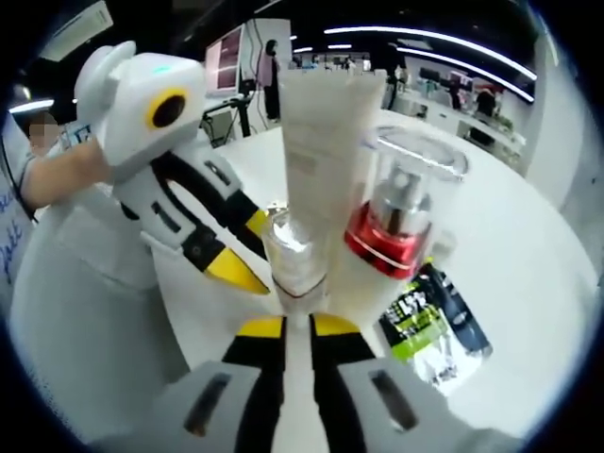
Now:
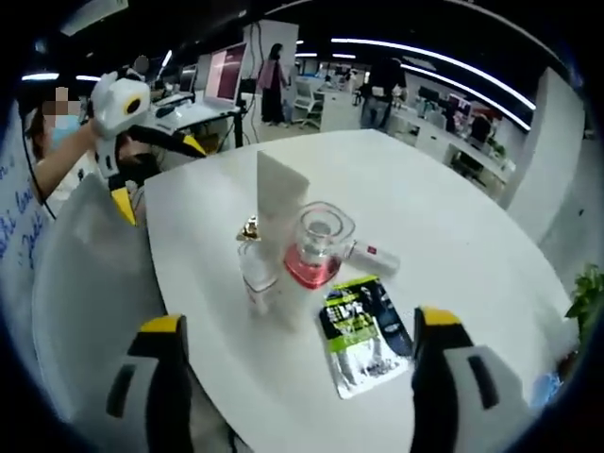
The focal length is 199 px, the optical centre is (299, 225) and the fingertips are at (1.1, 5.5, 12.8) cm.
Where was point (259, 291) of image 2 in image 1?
[298, 295]
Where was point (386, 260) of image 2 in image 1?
[442, 238]
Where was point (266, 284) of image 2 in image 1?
[312, 283]
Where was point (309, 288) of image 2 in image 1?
[390, 273]
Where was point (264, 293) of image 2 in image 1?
[306, 297]
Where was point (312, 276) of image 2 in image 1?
[399, 254]
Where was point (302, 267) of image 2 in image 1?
[380, 239]
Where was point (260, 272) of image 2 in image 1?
[304, 263]
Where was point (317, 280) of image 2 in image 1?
[407, 259]
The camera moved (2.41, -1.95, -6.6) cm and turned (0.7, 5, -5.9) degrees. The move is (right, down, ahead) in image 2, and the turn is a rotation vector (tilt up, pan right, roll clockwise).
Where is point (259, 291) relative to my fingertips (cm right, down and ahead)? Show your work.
Same point in image 1: (298, 295)
Lens distortion: too large to triangulate
Depth by eye: about 17.5 cm
Right of the camera: about -3.8 cm
Down from the camera: about 6.1 cm
Offset = (right, down, depth) - fingertips = (-3.8, 6.1, 17.5) - (1.1, 5.5, 12.8) = (-4.9, 0.6, 4.7) cm
Between the fingers? no
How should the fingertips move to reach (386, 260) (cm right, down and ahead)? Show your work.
Same point in image 1: (442, 238)
Lens distortion: too large to triangulate
Depth by eye: about 28.2 cm
Right of the camera: about 13.3 cm
Down from the camera: about 5.4 cm
Offset = (right, down, depth) - fingertips = (13.3, 5.4, 28.2) - (1.1, 5.5, 12.8) = (12.2, -0.1, 15.4) cm
Between the fingers? no
